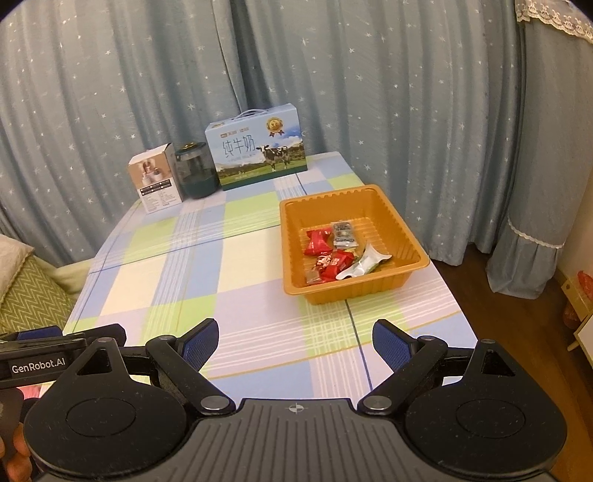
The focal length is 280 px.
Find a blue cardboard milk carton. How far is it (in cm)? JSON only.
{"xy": [254, 146], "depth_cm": 76.7}
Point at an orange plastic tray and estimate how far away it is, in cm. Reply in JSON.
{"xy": [377, 223], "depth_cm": 55.0}
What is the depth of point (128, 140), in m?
0.860
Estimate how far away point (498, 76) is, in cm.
79.5
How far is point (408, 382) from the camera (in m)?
0.064
